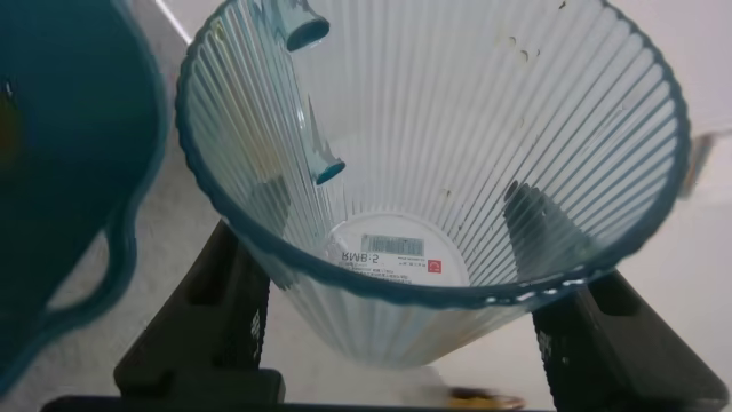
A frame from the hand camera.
Out of point (41, 150) and point (193, 302), closest to the camera is point (193, 302).
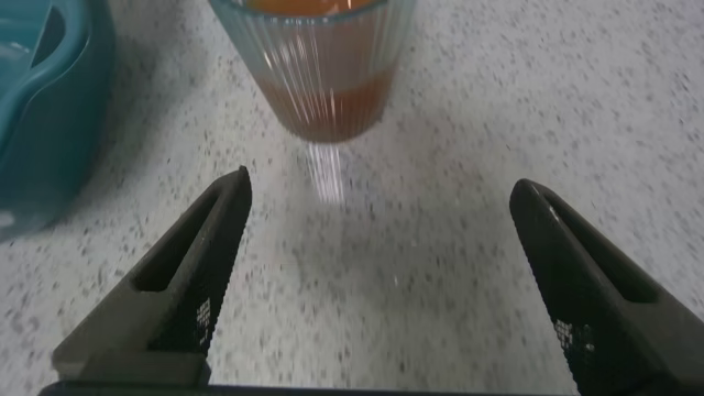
Out of point (325, 24) and point (128, 183), closest to the camera is point (325, 24).
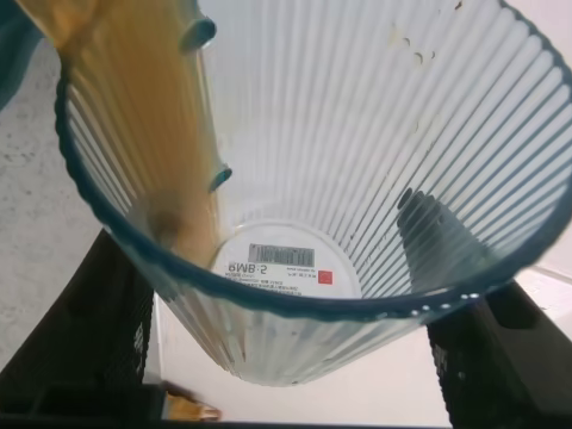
Out of point (23, 312) and point (559, 393), closest to the camera is point (559, 393).
